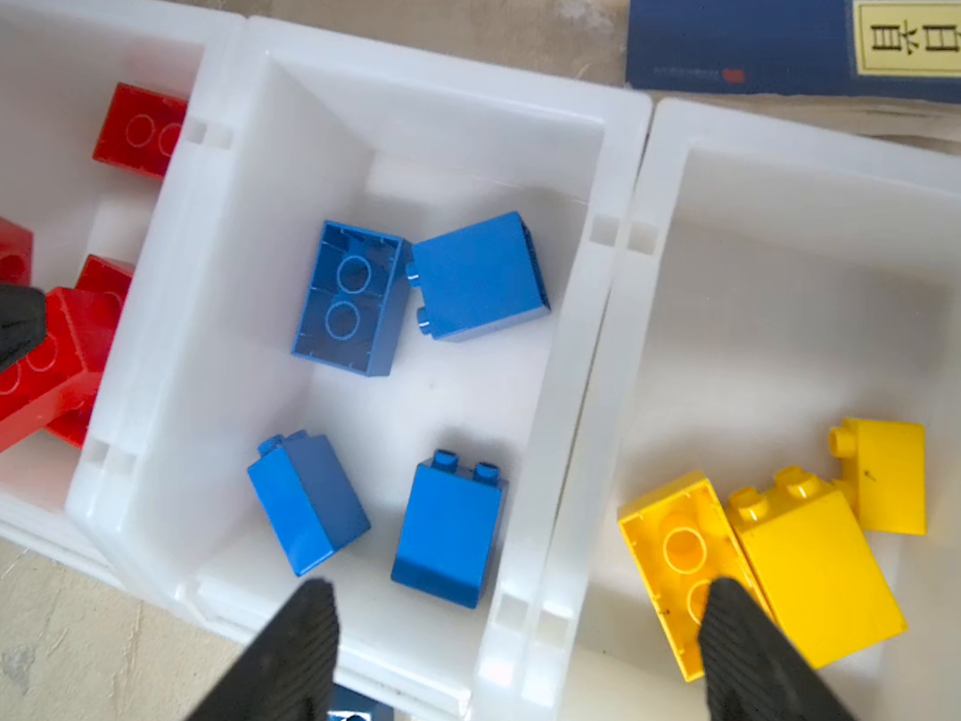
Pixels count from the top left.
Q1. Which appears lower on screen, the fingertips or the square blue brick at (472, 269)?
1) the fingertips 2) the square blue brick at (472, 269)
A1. 1) the fingertips

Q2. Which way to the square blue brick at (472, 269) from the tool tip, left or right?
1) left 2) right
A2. 1) left

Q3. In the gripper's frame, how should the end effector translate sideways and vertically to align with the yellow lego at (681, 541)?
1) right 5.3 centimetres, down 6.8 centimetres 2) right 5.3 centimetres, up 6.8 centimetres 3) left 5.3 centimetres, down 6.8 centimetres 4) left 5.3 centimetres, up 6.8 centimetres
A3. 1) right 5.3 centimetres, down 6.8 centimetres

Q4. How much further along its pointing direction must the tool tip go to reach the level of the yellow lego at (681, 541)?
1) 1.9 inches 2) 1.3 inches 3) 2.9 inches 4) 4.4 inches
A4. 3) 2.9 inches

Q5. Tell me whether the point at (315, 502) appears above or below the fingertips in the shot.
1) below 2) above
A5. 2) above

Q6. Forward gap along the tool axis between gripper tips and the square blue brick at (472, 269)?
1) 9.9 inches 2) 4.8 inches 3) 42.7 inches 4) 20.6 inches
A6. 2) 4.8 inches

